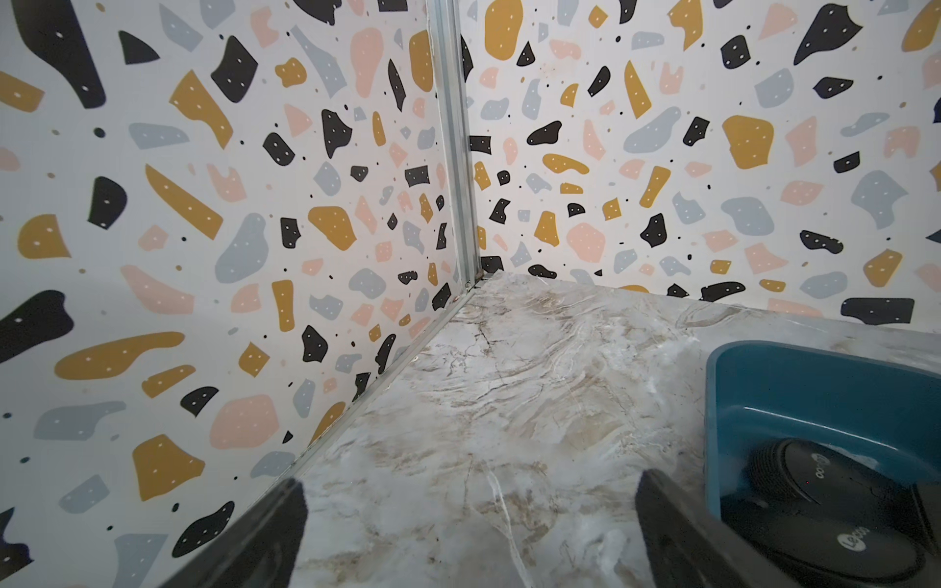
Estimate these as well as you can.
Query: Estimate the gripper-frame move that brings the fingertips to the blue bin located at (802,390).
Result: right by 26.9 centimetres, down by 8.6 centimetres, forward by 14.3 centimetres
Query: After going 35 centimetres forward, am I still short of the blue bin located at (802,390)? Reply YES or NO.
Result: NO
